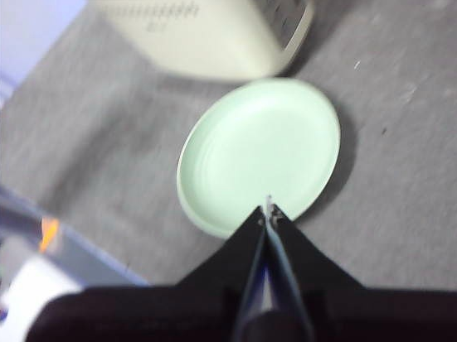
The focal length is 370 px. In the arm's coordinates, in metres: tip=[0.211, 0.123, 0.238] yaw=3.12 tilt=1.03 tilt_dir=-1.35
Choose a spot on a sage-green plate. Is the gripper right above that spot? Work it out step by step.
Sage-green plate: pixel (267, 140)
Going straight down, the gripper lands at: (367, 325)
Gap right in the picture ≈ -0.086 m
Gap up in the picture ≈ 0.202 m
Picture right, in the arm's axes = (cos(yaw), sin(yaw)) = (cos(3.12), sin(3.12)) = (-1.000, 0.022)
Picture up, in the arm's axes = (-sin(yaw), cos(yaw)) = (-0.022, -1.000)
Move = gap right · picture right + gap up · picture up = -0.086 · (-1.000, 0.022) + 0.202 · (-0.022, -1.000) = (0.082, -0.204) m
Goal = tip + move = (0.211, 0.123) + (0.082, -0.204) = (0.293, -0.081) m
Distance to move = √(0.082² + (-0.204)²) = 0.220 m
Lined up (within 0.02 m)? 0.220 ≥ 0.02, so no
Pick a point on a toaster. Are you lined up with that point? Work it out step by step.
Toaster: pixel (225, 15)
Going straight down, the gripper lands at: (367, 325)
Gap right in the picture ≈ -0.085 m
Gap up in the picture ≈ 0.274 m
Picture right, in the arm's axes = (cos(yaw), sin(yaw)) = (cos(3.12), sin(3.12)) = (-1.000, 0.022)
Picture up, in the arm's axes = (-sin(yaw), cos(yaw)) = (-0.022, -1.000)
Move = gap right · picture right + gap up · picture up = -0.085 · (-1.000, 0.022) + 0.274 · (-0.022, -1.000) = (0.079, -0.276) m
Goal = tip + move = (0.211, 0.123) + (0.079, -0.276) = (0.290, -0.153) m
Distance to move = √(0.079² + (-0.276)²) = 0.287 m
Lined up (within 0.02 m)? 0.287 ≥ 0.02, so no
